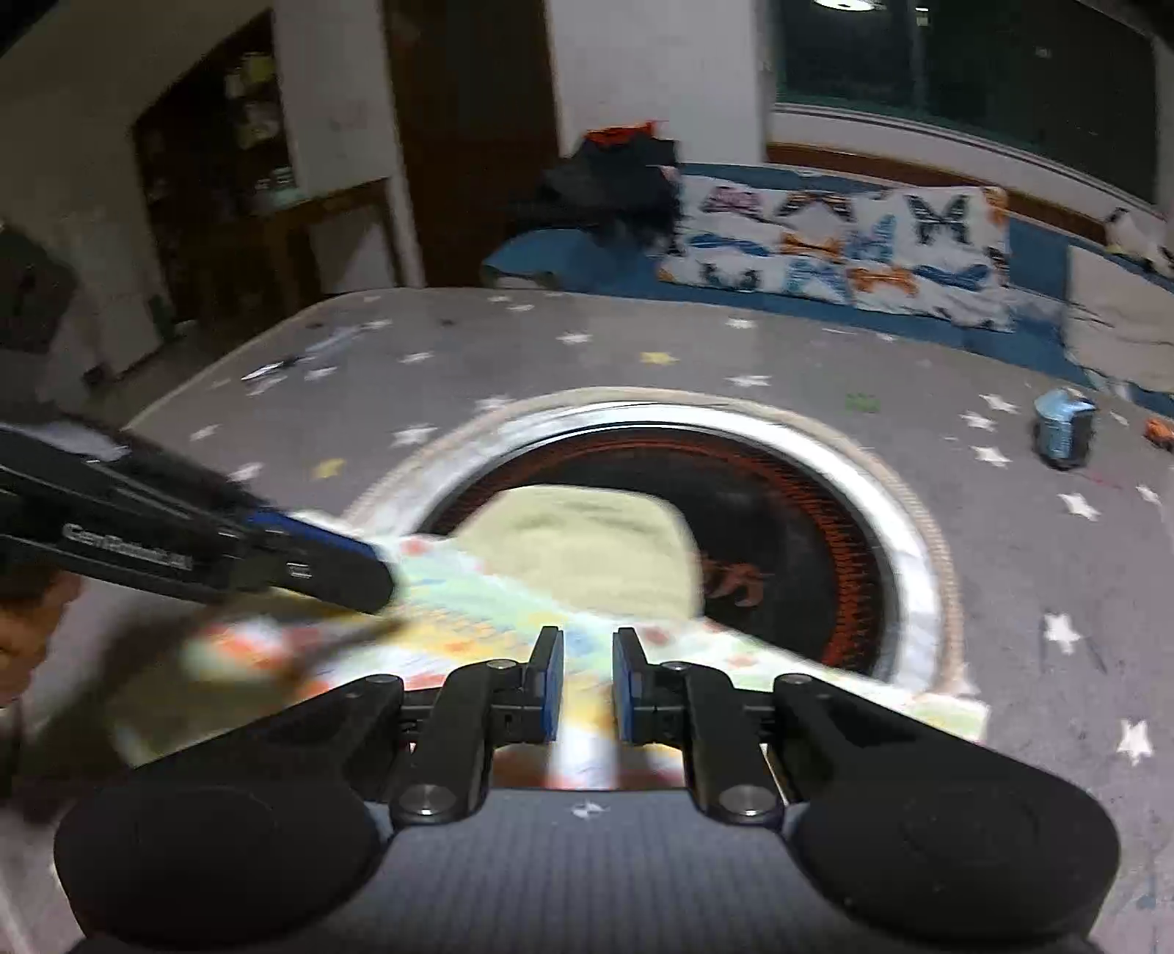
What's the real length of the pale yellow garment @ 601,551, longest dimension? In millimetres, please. 116 millimetres.
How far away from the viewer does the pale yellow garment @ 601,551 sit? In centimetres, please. 24.4 centimetres.
